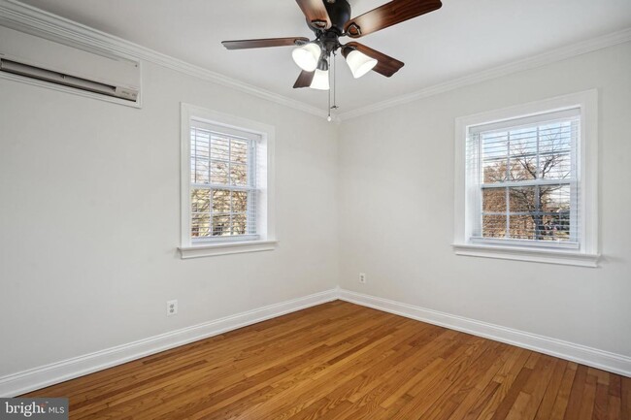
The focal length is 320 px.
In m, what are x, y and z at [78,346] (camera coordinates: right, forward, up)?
(-1.76, 2.37, -1.02)

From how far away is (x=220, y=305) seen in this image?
3.22 meters

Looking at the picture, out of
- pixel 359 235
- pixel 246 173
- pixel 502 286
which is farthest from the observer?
pixel 359 235

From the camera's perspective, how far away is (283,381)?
7.55 ft

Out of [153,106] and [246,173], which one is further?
[246,173]

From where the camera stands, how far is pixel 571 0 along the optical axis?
2053mm

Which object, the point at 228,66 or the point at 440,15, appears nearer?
the point at 440,15

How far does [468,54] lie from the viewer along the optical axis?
2.76 meters

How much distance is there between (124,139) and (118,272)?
1.08 m

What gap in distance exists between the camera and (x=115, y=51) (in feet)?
8.36

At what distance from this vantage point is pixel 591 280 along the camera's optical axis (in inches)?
102

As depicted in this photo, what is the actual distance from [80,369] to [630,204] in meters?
4.30

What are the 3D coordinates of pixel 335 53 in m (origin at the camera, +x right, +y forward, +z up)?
(0.15, 2.45, 1.20)

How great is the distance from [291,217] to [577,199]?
9.16 feet

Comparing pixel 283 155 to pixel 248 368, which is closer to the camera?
pixel 248 368

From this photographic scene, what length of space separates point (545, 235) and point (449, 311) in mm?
1179

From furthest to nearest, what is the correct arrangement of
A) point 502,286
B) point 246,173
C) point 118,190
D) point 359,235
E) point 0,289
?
1. point 359,235
2. point 246,173
3. point 502,286
4. point 118,190
5. point 0,289

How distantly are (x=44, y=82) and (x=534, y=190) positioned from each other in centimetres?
406

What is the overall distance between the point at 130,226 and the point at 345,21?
2.25 metres

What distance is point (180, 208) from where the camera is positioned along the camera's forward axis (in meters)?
2.93

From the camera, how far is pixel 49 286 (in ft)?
7.45

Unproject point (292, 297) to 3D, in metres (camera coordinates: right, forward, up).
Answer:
(-0.28, 3.92, -1.07)

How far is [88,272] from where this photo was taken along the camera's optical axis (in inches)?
95.5
